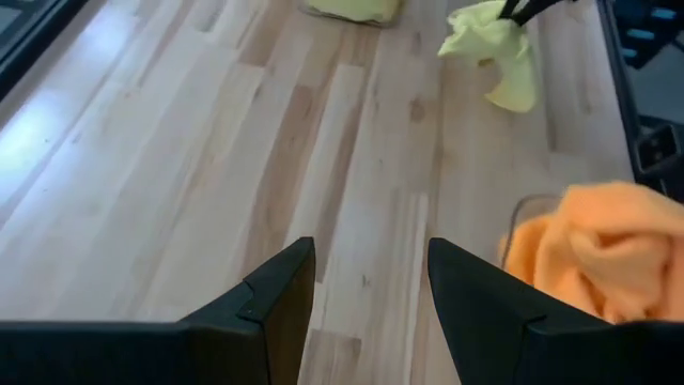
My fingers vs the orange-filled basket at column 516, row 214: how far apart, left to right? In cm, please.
Right by 17.0 centimetres
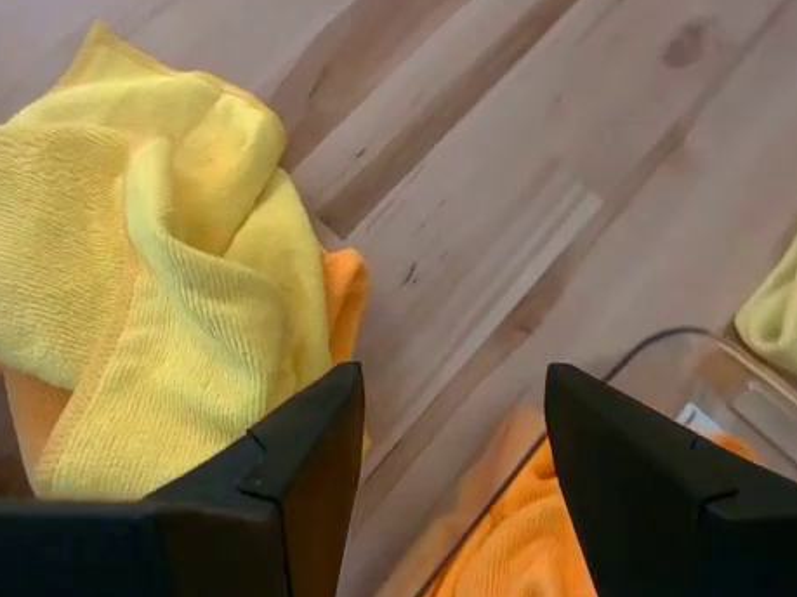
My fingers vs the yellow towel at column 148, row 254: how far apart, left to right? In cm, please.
Left by 10.5 centimetres
